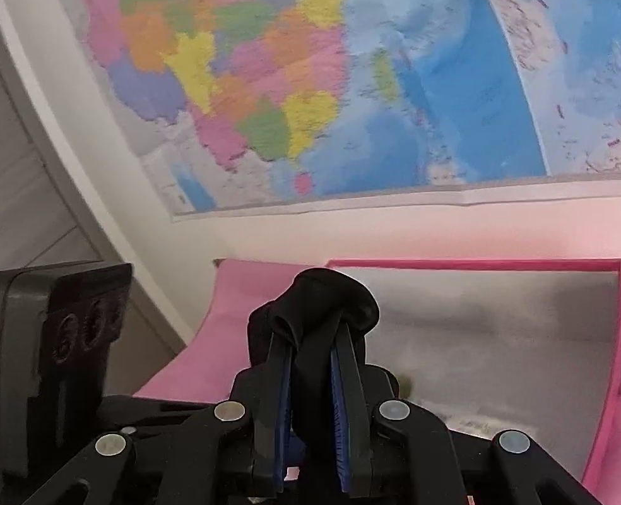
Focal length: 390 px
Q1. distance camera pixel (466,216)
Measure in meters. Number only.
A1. 0.320

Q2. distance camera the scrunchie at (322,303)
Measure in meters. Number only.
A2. 0.108

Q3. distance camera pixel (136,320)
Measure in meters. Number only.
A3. 1.475

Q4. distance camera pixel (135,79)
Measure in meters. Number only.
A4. 0.568

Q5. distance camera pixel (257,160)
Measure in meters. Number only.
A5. 0.472

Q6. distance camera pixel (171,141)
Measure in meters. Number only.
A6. 0.614

